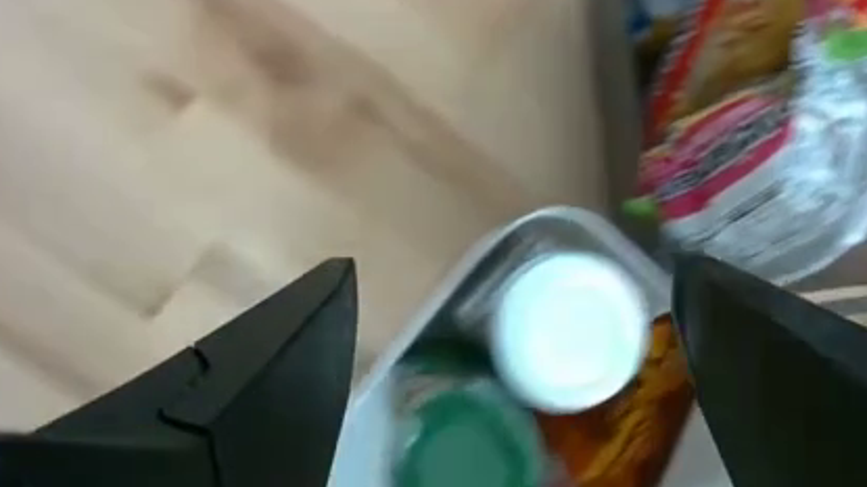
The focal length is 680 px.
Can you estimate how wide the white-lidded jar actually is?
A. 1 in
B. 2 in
B. 2 in

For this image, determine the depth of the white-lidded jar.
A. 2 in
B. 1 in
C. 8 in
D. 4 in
C. 8 in

